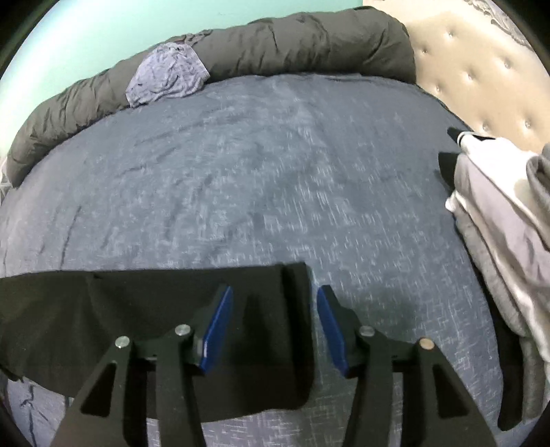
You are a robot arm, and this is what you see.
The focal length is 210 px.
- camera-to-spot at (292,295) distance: 17.8cm
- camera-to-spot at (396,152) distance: 30.1cm
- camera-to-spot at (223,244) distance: 20.8cm
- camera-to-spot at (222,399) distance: 12.5cm
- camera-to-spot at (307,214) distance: 23.1cm
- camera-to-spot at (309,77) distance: 45.6cm
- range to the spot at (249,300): 17.1cm
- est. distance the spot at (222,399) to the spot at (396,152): 41.0cm
